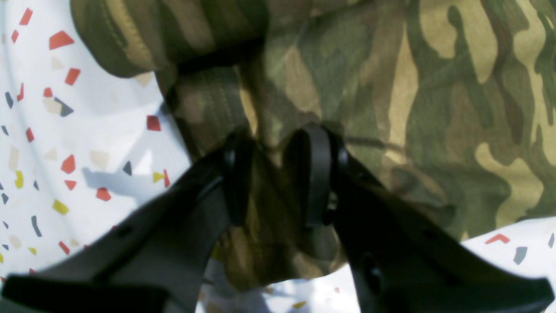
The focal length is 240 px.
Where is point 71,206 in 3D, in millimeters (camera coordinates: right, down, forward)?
(-115, 26, 127)

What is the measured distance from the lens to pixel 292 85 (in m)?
0.108

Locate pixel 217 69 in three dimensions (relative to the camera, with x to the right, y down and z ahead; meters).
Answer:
(-0.030, -0.041, 0.108)

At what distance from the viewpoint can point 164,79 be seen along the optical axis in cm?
10.8

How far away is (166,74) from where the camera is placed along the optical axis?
10.8 cm

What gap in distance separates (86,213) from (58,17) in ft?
0.316

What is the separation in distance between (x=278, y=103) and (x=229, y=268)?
9.0 cm

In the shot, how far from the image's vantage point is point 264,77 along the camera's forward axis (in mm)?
107

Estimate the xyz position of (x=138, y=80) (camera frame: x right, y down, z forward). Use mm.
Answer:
(-67, -37, 109)

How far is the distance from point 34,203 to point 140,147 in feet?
0.254

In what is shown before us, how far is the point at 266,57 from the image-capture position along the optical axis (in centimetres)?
10.4

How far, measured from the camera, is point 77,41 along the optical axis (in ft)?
0.337

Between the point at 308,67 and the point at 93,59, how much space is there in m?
0.097

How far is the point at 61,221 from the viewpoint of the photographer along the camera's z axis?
132mm

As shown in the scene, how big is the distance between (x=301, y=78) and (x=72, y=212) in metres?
0.143

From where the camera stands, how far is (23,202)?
0.133 meters

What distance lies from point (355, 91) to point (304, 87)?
0.026 meters

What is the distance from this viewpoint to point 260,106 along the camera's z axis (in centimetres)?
10.9
